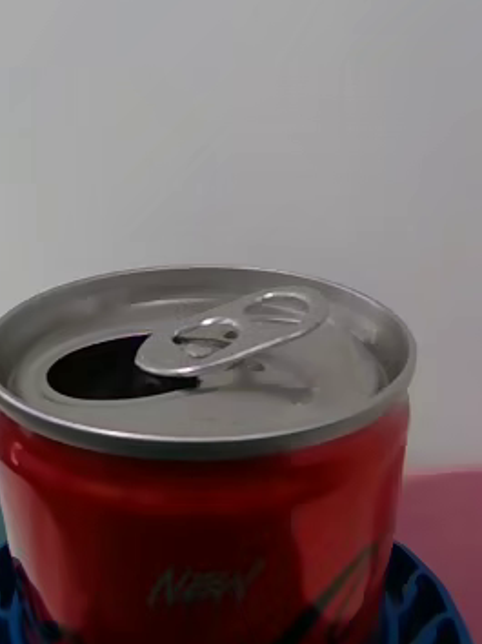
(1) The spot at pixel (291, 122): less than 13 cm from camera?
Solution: nope
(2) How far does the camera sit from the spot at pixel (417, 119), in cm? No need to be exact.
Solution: about 30 cm
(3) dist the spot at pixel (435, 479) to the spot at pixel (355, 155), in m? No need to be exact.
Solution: about 0.14 m
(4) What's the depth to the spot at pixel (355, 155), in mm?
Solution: about 317 mm
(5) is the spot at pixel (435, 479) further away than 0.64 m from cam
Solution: nope
